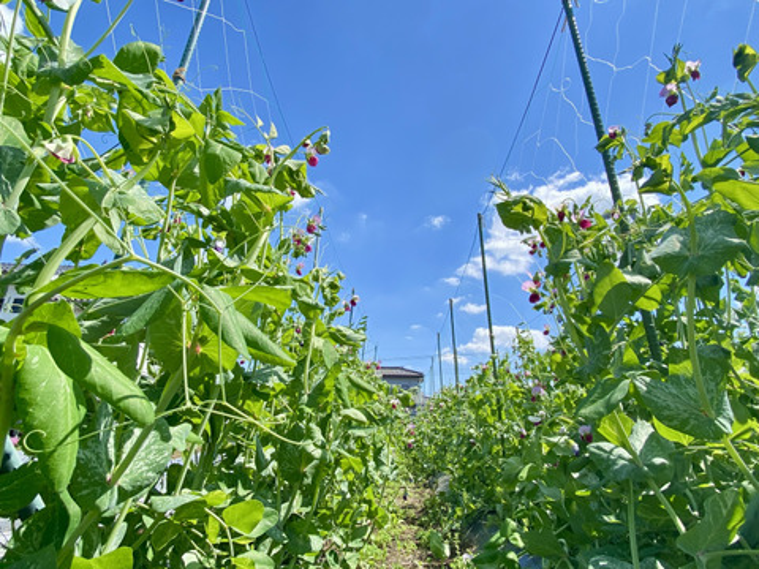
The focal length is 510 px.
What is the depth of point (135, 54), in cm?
55.7
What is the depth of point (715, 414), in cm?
53.5
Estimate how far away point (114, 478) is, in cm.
51.0
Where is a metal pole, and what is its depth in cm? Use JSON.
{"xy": [486, 291], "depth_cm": 321.7}
